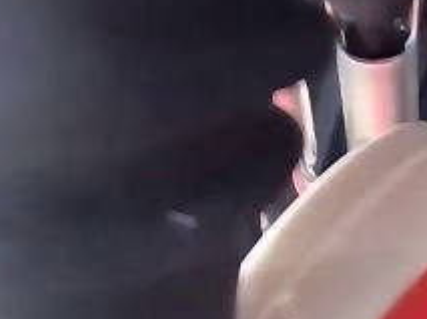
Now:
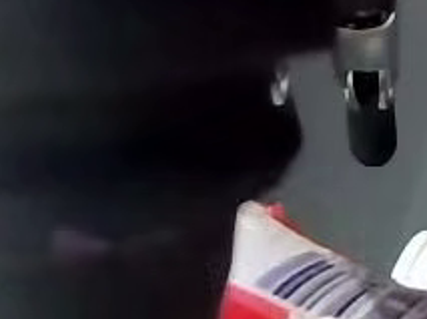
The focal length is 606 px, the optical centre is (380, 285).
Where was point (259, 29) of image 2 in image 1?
on the gripper
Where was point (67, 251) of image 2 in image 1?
on the gripper
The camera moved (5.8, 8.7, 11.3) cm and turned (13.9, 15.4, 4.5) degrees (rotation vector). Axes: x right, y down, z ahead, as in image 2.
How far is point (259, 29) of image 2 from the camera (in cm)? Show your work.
Same point in image 1: it moves with the camera, so can't triangulate
Depth ≈ 5.3 cm
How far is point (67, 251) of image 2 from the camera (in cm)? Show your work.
Same point in image 1: it moves with the camera, so can't triangulate
Depth ≈ 5.3 cm
